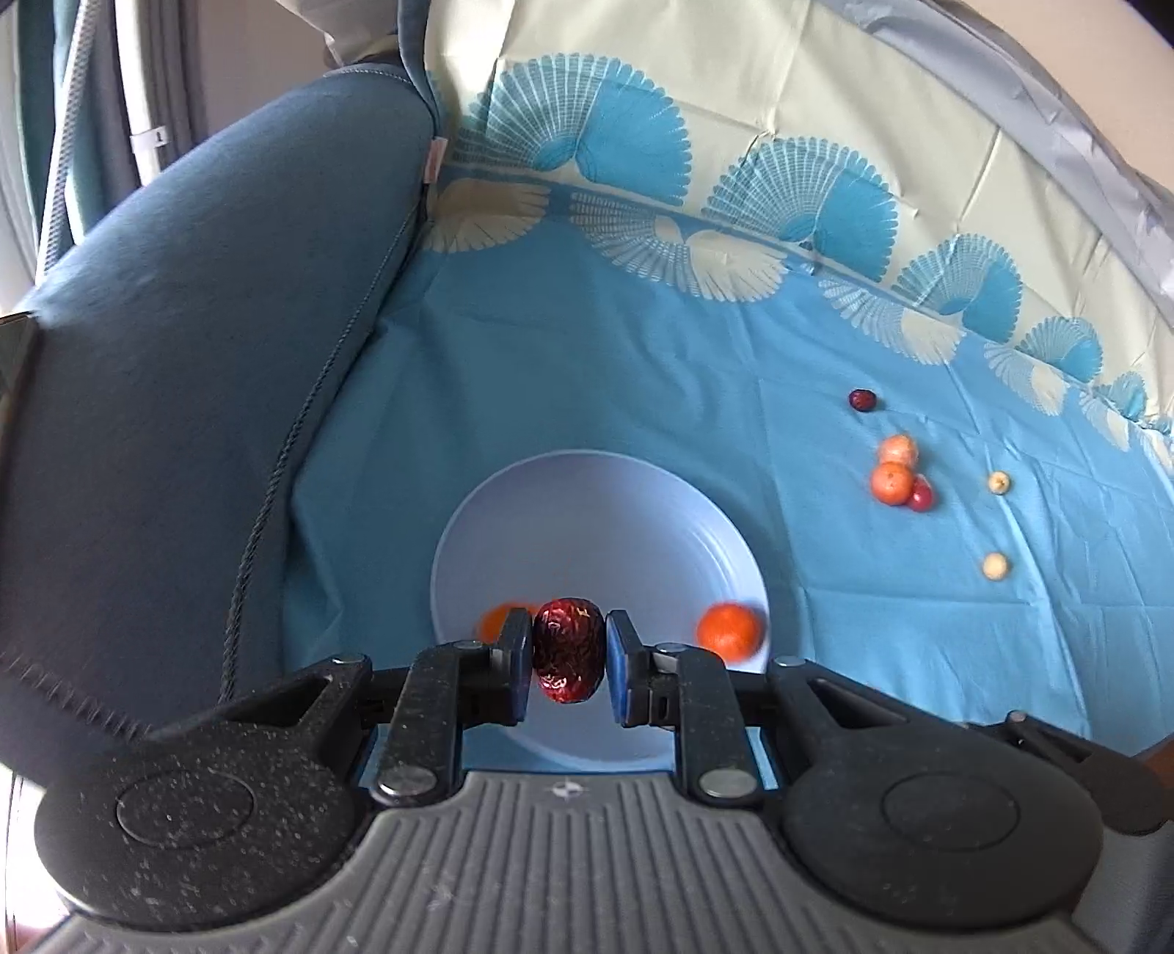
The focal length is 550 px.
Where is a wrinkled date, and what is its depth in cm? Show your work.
Location: (566, 649)
Edges: (569, 598), (569, 703)
Apparent size = 703 - 598 = 105 px
Actual size ≈ 2.7 cm
Distance from the camera = focal length * actual size / apparent size = 550 * 2.7 / 105 = 14.1 cm
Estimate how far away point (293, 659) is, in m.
0.242
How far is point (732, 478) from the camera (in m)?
0.401
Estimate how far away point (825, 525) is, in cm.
39.0
